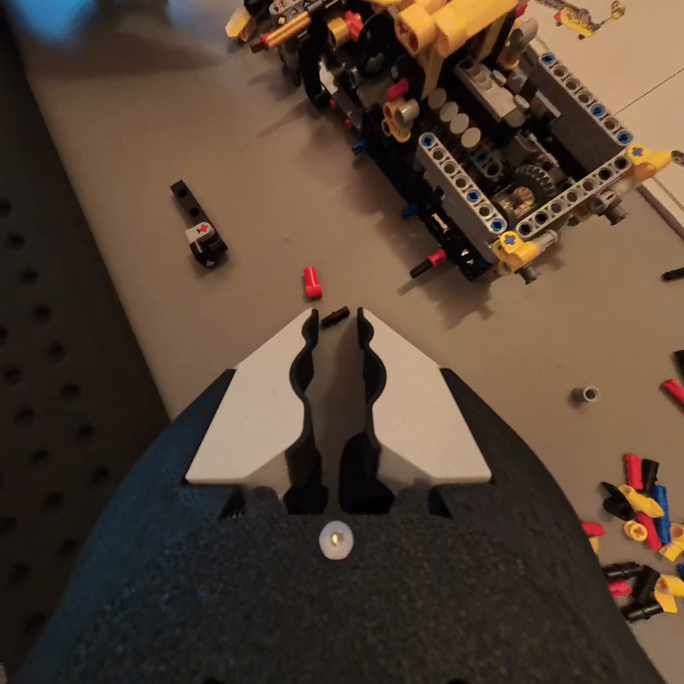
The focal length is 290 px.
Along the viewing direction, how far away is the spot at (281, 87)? 17.9 centimetres.
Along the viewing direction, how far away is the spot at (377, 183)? 16.8 centimetres.
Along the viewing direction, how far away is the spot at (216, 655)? 3.8 centimetres.
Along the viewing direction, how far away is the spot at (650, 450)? 14.1 centimetres.
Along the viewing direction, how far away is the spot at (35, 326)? 14.3 centimetres.
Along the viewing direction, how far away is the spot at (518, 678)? 3.7 centimetres.
